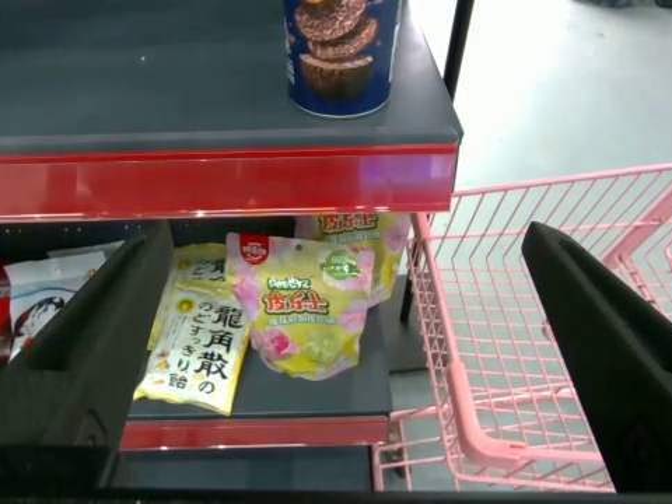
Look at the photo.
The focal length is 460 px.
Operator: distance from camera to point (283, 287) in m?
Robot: 0.540 m
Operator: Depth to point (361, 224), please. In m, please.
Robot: 0.572 m
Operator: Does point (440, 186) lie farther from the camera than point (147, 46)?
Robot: no
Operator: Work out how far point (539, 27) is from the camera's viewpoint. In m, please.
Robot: 2.544 m
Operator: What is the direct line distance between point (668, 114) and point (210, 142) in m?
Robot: 2.465 m
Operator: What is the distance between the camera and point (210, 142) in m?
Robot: 0.259 m
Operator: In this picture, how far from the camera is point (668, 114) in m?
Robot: 2.101 m
